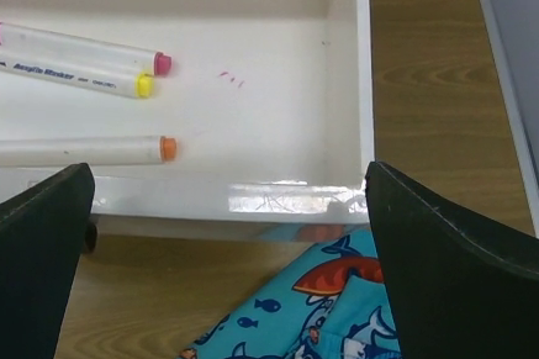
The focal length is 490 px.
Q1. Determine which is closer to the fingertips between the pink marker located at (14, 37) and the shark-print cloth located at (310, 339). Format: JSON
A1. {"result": "pink marker"}

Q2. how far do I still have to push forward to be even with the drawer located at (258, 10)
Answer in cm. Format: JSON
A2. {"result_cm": 13.8}

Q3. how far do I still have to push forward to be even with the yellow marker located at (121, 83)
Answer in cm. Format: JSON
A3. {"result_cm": 9.1}

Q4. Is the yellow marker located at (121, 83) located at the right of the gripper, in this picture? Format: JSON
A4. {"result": false}

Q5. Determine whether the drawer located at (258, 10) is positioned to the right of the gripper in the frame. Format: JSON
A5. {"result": true}

